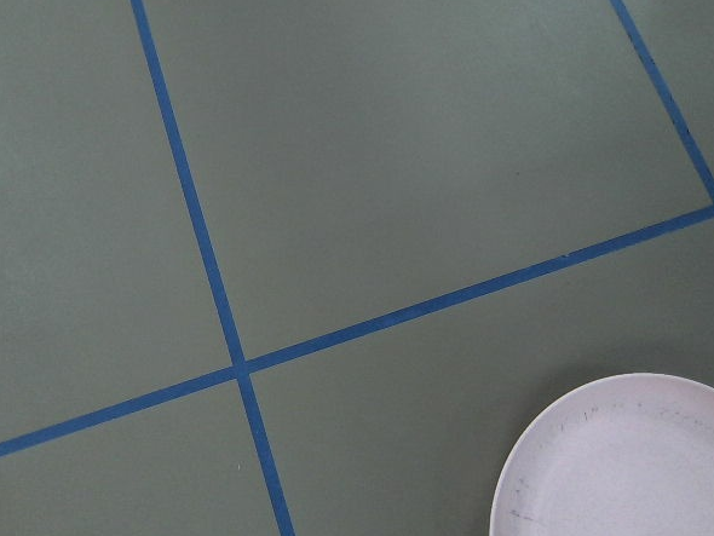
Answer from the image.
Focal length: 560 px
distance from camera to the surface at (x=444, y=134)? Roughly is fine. 0.47 m
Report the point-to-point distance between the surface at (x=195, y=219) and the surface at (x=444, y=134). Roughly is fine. 0.22 m
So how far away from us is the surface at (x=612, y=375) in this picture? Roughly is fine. 0.43 m
